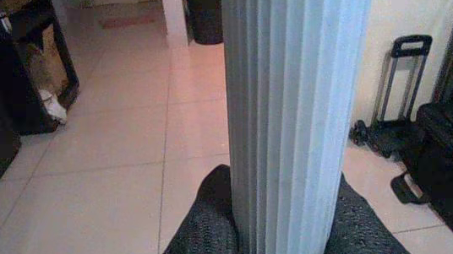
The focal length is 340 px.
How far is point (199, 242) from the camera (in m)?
0.066
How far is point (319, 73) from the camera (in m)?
0.054
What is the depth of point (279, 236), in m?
0.066
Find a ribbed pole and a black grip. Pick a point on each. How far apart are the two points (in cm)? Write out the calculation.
Ribbed pole: pixel (288, 141), depth ≈ 5.8 cm
Black grip: pixel (397, 52), depth ≈ 124.7 cm
Gap in the image plane ≈ 67.4 cm
Depth gap = 124.7 − 5.8 = 118.9 cm
Straight-line distance = √(gap in the image plane² + depth gap²) = √(67.4² + 118.9²) = 136.7 cm
